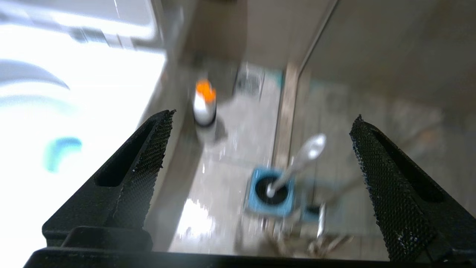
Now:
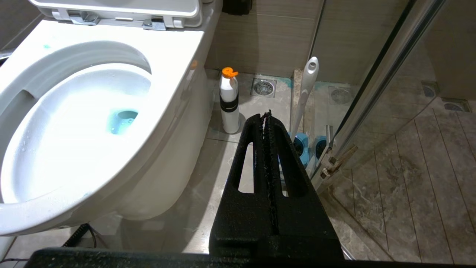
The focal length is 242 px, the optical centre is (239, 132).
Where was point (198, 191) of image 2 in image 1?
[164, 216]
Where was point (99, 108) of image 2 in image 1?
[27, 135]
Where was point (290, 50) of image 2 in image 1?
[285, 45]
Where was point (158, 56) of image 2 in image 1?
[97, 97]
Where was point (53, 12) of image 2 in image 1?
out of view
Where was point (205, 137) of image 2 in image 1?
[176, 146]
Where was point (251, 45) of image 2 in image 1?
[237, 34]
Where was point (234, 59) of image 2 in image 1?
[216, 46]
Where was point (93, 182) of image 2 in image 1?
out of view
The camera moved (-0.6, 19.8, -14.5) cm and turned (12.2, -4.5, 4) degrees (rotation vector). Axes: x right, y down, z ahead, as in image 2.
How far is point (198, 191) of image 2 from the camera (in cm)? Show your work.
Same point in image 1: (164, 216)
Lens distortion: small
With the camera's turn undone = (164, 216) rotated by (-12.2, 4.5, -4) degrees = (186, 282)
Disparity in y = 282 - 191 = 91 px
Pixels from centre = 282 - 132 = 150 px
Depth = (focal length × move down - pixels from centre × move ahead) / disparity = (242 × 19.8 - 150 × (-14.5)) / 91 = (4791.6 - (-2175)) / 91 = 6966.6 / 91 = 76.6 cm
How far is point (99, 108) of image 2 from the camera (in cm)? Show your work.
Same point in image 1: (27, 135)
Lens distortion: small
With the camera's turn undone = (27, 135) rotated by (-12.2, 4.5, -4) degrees = (55, 199)
Disparity in y = 199 - 108 = 91 px
Pixels from centre = 199 - 132 = 67 px
Depth = (focal length × move down - pixels from centre × move ahead) / disparity = (242 × 19.8 - 67 × (-14.5)) / 91 = (4791.6 - (-971.5)) / 91 = 5763.1 / 91 = 63.3 cm
